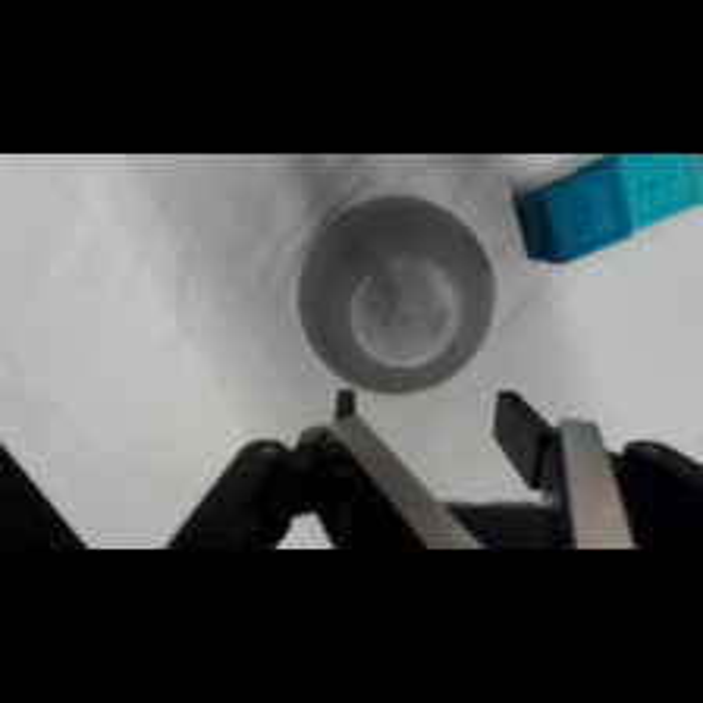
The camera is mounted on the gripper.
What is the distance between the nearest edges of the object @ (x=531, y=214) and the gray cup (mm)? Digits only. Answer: 40
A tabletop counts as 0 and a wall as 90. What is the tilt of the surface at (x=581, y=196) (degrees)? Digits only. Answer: 2
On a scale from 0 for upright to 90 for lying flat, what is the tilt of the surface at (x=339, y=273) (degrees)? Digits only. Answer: 54
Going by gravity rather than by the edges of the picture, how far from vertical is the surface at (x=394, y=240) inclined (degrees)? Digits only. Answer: 47
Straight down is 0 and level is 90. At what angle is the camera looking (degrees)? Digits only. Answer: 17
